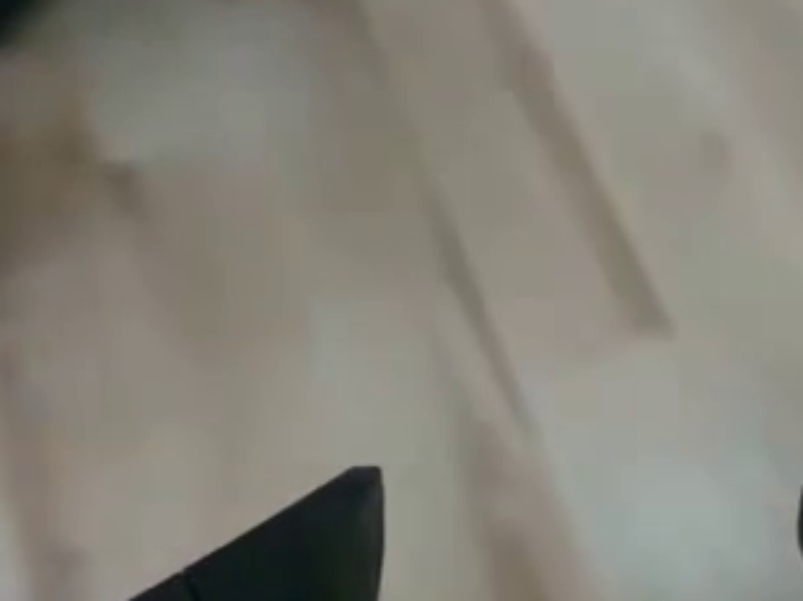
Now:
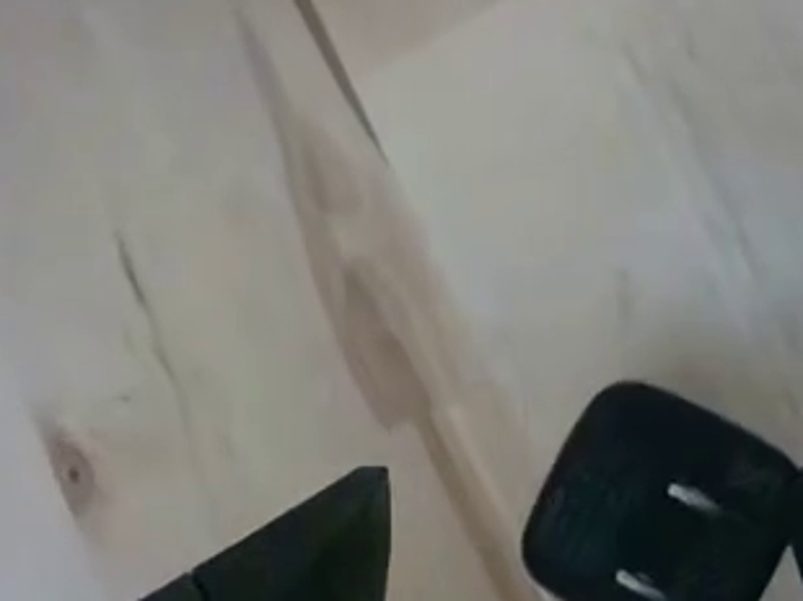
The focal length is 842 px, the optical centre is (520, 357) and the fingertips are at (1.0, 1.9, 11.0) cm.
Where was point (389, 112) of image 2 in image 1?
[545, 415]
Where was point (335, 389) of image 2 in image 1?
out of view
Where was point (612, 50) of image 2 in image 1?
[715, 394]
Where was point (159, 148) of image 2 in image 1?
[358, 422]
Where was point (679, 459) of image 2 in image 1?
out of view
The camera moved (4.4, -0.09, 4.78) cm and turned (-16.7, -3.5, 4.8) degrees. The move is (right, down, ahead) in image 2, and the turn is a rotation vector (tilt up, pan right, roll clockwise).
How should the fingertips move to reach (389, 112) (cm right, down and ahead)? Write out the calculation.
Same point in image 1: (545, 415)
Lens distortion: small
With the camera's turn undone = (545, 415) rotated by (16.7, 3.5, -4.8) degrees = (593, 162)
Parallax in x = 593 - 389 = 204 px
Pixels from centre = 593 - 520 = 73 px
Depth = (focal length · move right - pixels from centre · move ahead) / parallax = (842 · 4.4 - 73 · 4.78) / 204 = (3704.8 - 348.94) / 204 = 3355.86 / 204 = 16.5 cm
Right of the camera = (x - centre x) · depth / focal length = (389 - 520) · 16.5 / 842 = -2.6 cm
Down from the camera = (y - centre y) · depth / focal length = (112 - 357) · 16.5 / 842 = -4.8 cm
Offset = (right, down, depth) - fingertips = (-2.6, -4.8, 16.5) - (1.0, 1.9, 11.0) = (-3.6, -6.7, 5.5) cm
Between the fingers? no
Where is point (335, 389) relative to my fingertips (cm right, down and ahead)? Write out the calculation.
Same point in image 1: out of view, so can't triangulate
Depth ≈ 16.4 cm
Right of the camera = (x - centre x) · depth / focal length = (335 - 520) · 16.4 / 842 = -3.6 cm
Down from the camera = (y - centre y) · depth / focal length = (389 - 357) · 16.4 / 842 = 0.6 cm
Offset = (right, down, depth) - fingertips = (-3.6, 0.6, 16.4) - (1.0, 1.9, 11.0) = (-4.6, -1.3, 5.4) cm
Between the fingers? no
